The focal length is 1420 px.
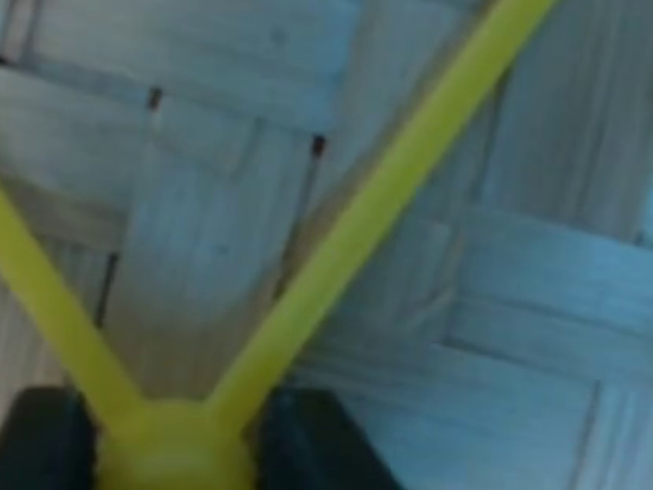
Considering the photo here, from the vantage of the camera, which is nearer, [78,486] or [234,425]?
[78,486]

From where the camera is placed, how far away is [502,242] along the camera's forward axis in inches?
5.09

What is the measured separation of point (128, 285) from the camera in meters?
0.124

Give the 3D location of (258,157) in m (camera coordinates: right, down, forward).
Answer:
(-0.006, -0.008, 0.125)

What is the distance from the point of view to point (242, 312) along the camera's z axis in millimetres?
125

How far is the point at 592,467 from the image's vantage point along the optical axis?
131mm

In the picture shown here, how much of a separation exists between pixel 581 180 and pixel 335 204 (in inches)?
0.87

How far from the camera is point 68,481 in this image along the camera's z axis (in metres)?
0.099

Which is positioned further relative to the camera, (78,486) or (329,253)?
(329,253)

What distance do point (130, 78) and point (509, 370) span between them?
0.138ft

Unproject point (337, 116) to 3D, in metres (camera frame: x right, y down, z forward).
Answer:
(0.001, -0.011, 0.126)

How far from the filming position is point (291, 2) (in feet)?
0.411

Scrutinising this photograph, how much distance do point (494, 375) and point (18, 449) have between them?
0.151ft

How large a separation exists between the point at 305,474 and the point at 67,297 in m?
0.032

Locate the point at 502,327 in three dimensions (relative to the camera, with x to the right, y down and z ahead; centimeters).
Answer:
(1.5, 0.7, 12.9)

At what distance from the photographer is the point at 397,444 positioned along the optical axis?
0.127 meters

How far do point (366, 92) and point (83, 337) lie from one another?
33 mm

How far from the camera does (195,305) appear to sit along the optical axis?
124 mm

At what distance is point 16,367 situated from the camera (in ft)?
0.400
